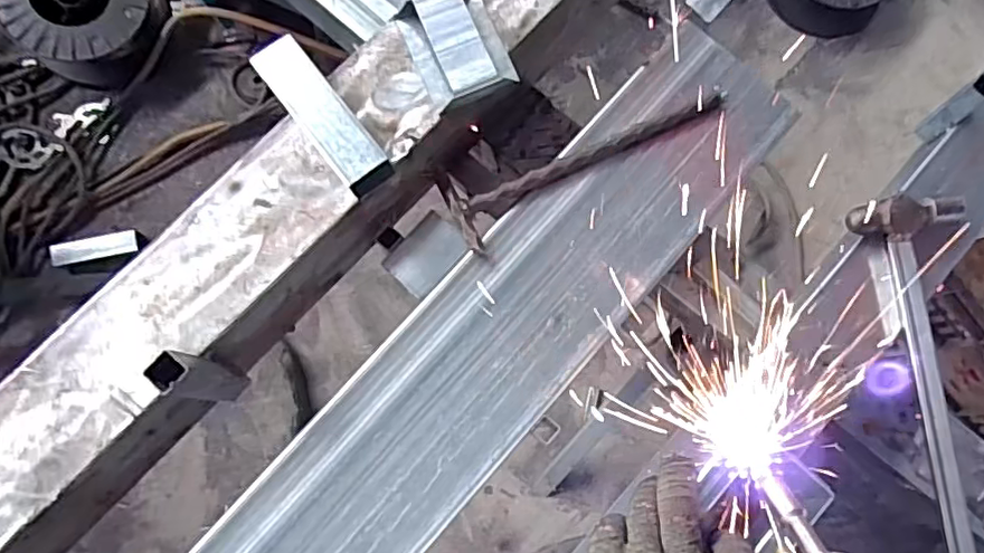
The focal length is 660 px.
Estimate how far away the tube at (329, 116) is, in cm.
53.7
